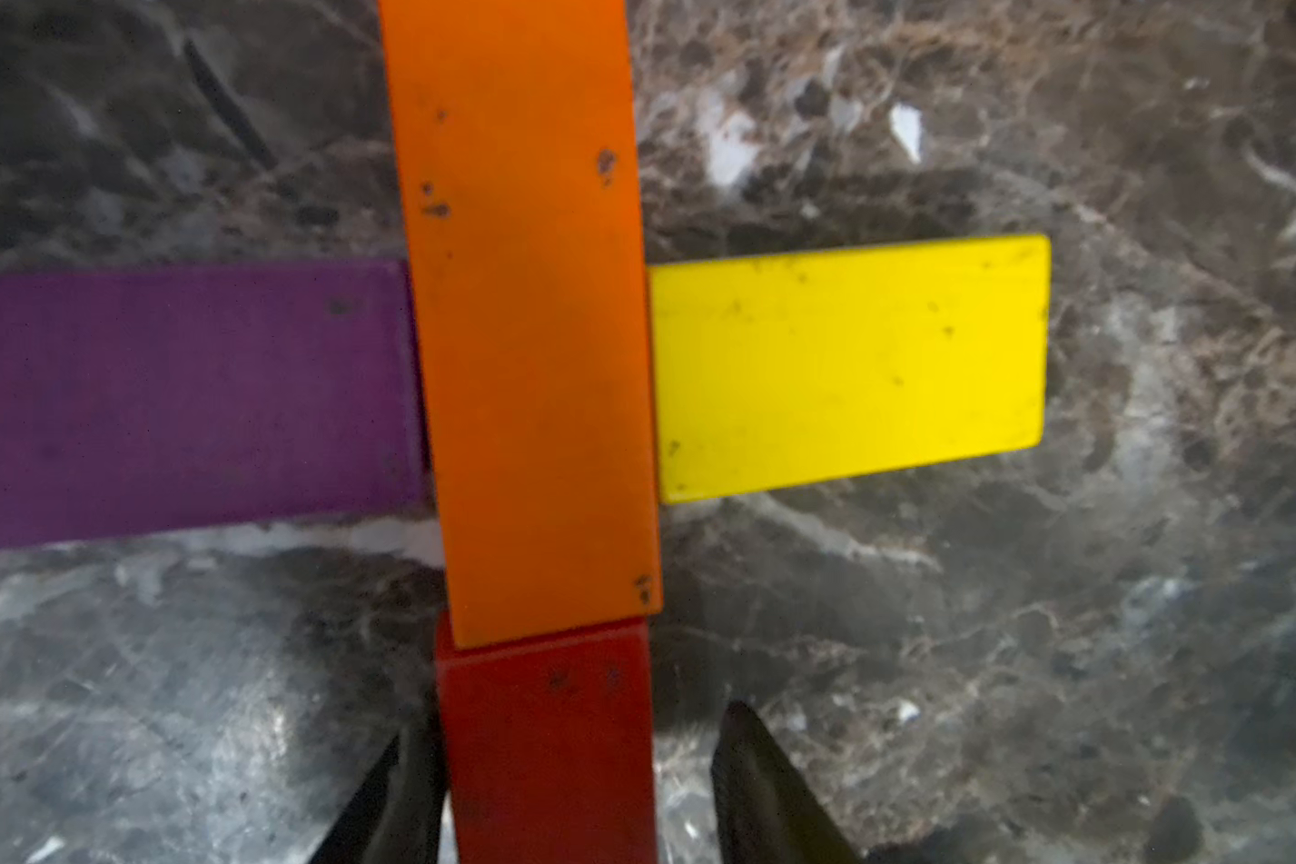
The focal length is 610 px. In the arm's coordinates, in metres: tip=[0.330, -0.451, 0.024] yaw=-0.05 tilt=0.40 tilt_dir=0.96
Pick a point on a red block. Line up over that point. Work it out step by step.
Red block: pixel (548, 763)
Where the gripper would land: (570, 731)
Gap right in the image ≈ -0.005 m
Gap up in the image ≈ 0.004 m
Image right, in the arm's axes = (cos(yaw), sin(yaw)) = (cos(-0.05), sin(-0.05)) = (0.999, -0.050)
Image up, in the arm's axes = (-sin(yaw), cos(yaw)) = (0.050, 0.999)
Move = gap right × image right + gap up × image up = -0.005 × (0.999, -0.050) + 0.004 × (0.050, 0.999) = (-0.005, 0.004) m
Target = tip + move = (0.330, -0.451) + (-0.005, 0.004) = (0.325, -0.447) m
Distance to move = √((-0.005)² + 0.004²) = 0.006 m
Lined up already (within 0.02 m)? 0.006 < 0.02, so yes
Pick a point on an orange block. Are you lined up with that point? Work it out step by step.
Orange block: pixel (515, 233)
Where the gripper would land: (570, 731)
Gap right in the image ≈ -0.008 m
Gap up in the image ≈ 0.070 m
Image right, in the arm's axes = (cos(yaw), sin(yaw)) = (cos(-0.05), sin(-0.05)) = (0.999, -0.050)
Image up, in the arm's axes = (-sin(yaw), cos(yaw)) = (0.050, 0.999)
Move = gap right × image right + gap up × image up = -0.008 × (0.999, -0.050) + 0.070 × (0.050, 0.999) = (-0.004, 0.070) m
Target = tip + move = (0.330, -0.451) + (-0.004, 0.070) = (0.326, -0.381) m
Distance to move = √((-0.004)² + 0.070²) = 0.070 m
Lined up (within 0.02 m)? 0.070 ≥ 0.02, so no
